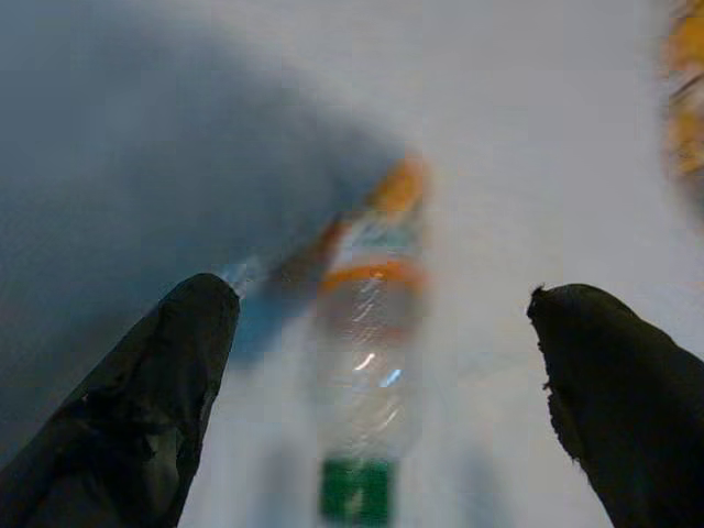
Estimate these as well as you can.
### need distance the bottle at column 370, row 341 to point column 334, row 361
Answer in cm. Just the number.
1.9

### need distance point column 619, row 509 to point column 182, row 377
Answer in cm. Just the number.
7.4

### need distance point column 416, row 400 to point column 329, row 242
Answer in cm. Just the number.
8.8

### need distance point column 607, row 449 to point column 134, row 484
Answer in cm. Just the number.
7.4

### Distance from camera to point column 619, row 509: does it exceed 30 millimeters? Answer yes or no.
yes

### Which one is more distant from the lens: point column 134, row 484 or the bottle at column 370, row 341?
bottle at column 370, row 341

